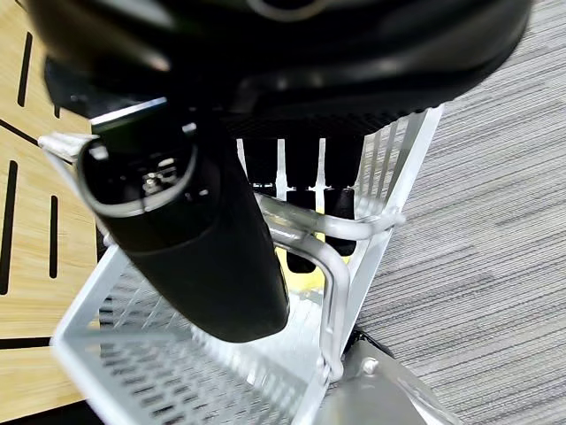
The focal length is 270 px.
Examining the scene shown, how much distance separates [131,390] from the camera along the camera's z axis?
0.26m

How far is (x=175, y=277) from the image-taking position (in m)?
0.07

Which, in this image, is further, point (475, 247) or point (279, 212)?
point (475, 247)

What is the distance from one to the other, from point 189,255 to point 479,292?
0.67m

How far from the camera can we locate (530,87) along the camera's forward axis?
0.70 metres

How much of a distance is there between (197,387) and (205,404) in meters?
0.02

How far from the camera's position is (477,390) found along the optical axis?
50.4 centimetres

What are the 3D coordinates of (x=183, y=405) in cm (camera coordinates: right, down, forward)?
(-9.9, 18.4, 26.8)

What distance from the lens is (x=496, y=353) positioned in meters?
0.52

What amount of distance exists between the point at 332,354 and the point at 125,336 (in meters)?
0.28

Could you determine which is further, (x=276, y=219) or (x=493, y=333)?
(x=493, y=333)

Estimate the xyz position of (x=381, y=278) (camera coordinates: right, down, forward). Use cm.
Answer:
(22.2, 12.7, 59.7)

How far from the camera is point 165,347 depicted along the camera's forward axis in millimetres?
338

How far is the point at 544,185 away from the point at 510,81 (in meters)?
0.31

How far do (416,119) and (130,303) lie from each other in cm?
37.5

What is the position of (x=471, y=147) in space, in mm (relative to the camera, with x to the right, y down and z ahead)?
(475, -186, 669)

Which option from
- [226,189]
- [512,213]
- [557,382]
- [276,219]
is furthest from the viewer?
[512,213]

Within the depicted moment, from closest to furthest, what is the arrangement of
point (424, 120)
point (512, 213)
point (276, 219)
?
1. point (276, 219)
2. point (424, 120)
3. point (512, 213)

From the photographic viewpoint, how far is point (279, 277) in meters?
0.10

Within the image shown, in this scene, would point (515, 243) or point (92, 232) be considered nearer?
point (515, 243)

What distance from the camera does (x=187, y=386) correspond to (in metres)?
0.29

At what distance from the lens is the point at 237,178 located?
0.216ft

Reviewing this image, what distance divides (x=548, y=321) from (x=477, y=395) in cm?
20.6
